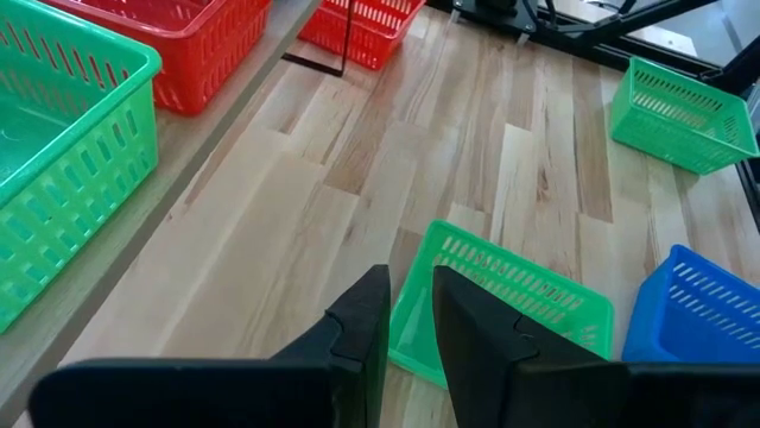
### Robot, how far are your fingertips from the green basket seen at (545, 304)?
Around 0.256 m, I'd say.

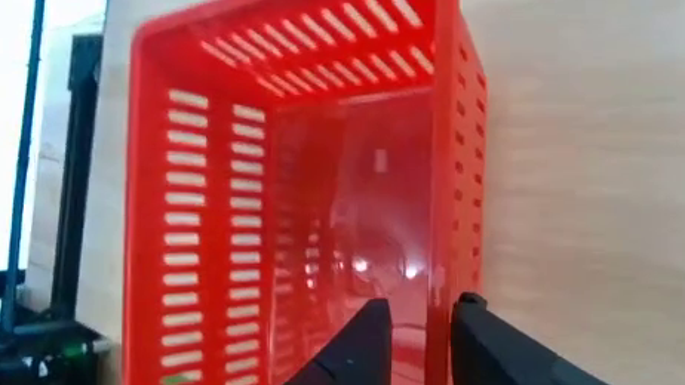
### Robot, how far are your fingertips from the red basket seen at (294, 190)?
Around 0.105 m, I'd say.

